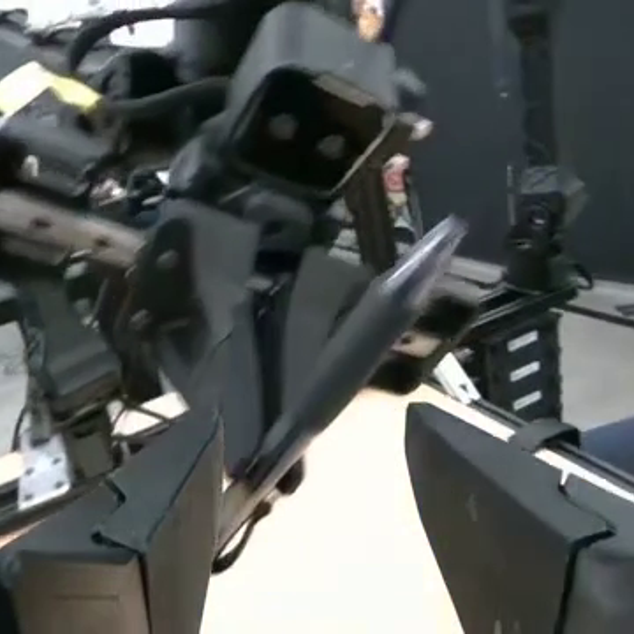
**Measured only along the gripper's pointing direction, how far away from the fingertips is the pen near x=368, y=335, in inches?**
0.6 inches

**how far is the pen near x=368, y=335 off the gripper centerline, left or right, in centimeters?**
right by 1.3 centimeters

